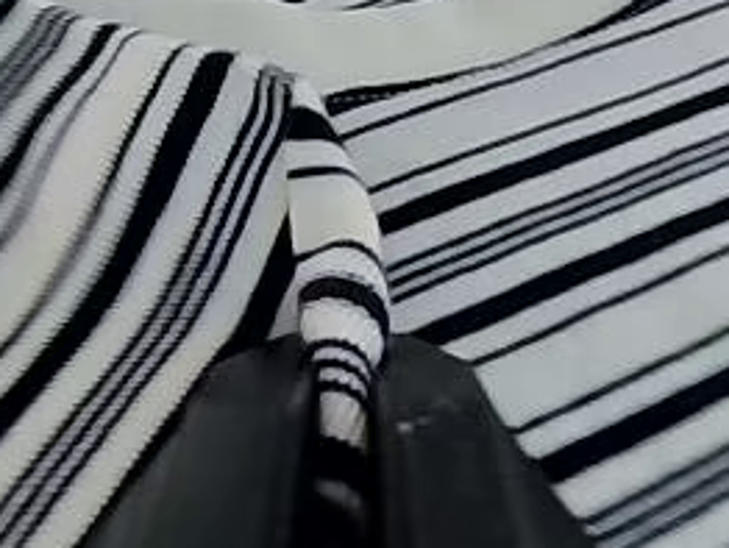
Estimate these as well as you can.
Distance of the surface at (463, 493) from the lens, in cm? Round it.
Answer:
about 7 cm
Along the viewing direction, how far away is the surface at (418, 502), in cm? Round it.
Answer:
about 7 cm
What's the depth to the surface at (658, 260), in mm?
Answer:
about 117 mm
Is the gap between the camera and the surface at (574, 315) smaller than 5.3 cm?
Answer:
no
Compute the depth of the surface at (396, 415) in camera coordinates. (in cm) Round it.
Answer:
about 8 cm
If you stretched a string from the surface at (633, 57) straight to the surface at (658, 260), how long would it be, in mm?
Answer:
about 38 mm
